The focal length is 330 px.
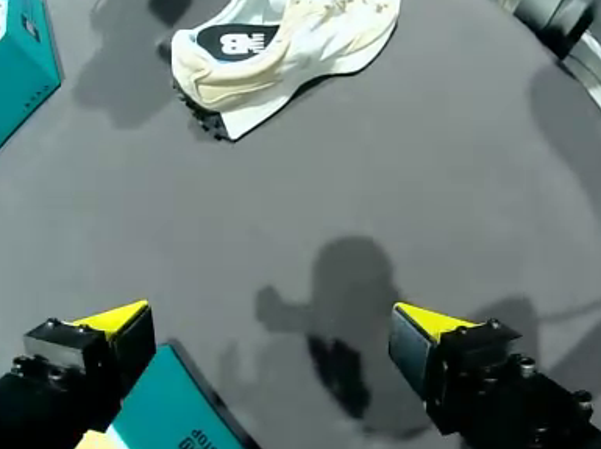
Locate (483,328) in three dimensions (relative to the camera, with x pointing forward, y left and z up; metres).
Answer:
(0.077, -0.050, -0.029)

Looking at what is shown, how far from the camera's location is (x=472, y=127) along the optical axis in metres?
0.314

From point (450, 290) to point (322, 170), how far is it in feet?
0.557

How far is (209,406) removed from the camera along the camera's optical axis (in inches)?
10.69

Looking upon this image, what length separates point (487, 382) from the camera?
0.061 meters

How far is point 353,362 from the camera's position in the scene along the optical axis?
27.9 cm

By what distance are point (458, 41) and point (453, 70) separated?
2.17 inches

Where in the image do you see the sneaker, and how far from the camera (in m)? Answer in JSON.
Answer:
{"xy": [291, 28], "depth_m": 0.247}

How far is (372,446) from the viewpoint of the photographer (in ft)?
0.852

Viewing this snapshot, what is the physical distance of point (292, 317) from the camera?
0.955ft

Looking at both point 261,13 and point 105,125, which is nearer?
point 261,13

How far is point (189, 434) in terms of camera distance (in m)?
0.211

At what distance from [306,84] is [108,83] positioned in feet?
0.887

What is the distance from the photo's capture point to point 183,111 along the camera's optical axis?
1.120ft

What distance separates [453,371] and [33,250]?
45.3cm

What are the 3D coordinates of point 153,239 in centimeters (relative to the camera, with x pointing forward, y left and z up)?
(31.4, 14.9, -1.7)

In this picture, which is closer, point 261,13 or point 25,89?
point 261,13

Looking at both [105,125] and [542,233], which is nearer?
[542,233]
